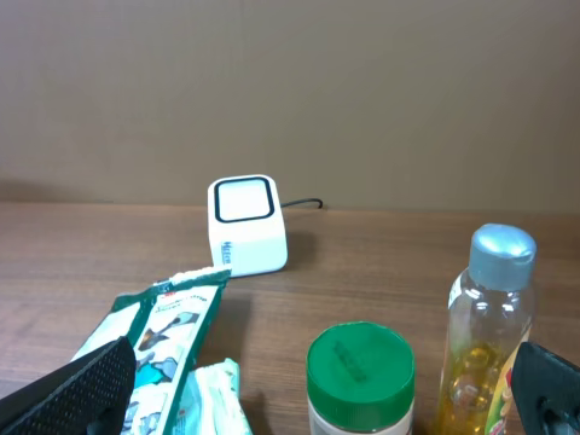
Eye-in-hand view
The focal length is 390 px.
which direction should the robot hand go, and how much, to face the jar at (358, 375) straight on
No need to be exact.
Right: 19 mm / down: 102 mm
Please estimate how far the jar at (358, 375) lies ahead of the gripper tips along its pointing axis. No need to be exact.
About 92 mm
